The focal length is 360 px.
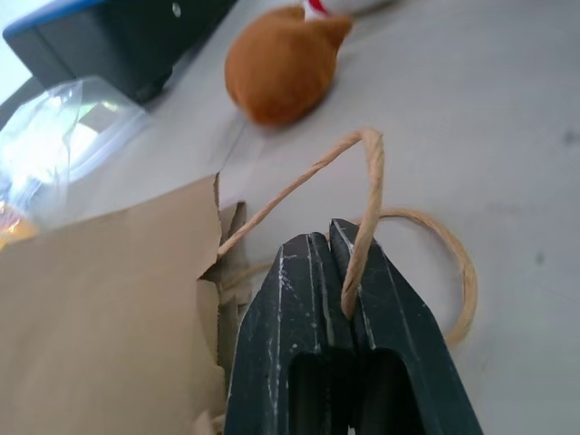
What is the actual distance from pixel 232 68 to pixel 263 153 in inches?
2.62

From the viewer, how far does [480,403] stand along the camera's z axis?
0.306ft

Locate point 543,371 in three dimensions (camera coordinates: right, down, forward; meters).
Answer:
(0.064, 0.040, 0.091)

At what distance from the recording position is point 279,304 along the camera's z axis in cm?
6.2

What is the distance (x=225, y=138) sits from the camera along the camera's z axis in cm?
28.8

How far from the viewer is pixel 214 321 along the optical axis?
144mm

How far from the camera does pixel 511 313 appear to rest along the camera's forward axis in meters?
0.102

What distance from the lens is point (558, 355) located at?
91mm

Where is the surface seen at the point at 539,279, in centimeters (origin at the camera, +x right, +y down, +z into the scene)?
(7.3, 1.9, 10.4)

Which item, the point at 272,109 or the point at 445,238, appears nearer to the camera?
the point at 445,238

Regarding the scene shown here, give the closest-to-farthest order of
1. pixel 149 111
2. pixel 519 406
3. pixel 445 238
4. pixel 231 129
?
1. pixel 519 406
2. pixel 445 238
3. pixel 231 129
4. pixel 149 111

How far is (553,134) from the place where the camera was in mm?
131

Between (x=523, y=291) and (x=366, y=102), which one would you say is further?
(x=366, y=102)

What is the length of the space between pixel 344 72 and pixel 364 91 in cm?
3.7

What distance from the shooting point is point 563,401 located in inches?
3.35

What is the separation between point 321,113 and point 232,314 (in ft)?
0.456

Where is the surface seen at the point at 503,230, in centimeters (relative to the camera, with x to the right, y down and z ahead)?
(7.1, 0.5, 11.9)

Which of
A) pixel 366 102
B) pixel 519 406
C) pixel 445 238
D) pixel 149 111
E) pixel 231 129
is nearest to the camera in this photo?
pixel 519 406

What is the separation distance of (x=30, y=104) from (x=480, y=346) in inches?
16.99

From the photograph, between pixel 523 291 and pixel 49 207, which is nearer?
pixel 523 291

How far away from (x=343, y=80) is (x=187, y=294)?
173 mm

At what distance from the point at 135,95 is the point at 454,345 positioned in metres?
0.445

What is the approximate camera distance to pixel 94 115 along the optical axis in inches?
15.15
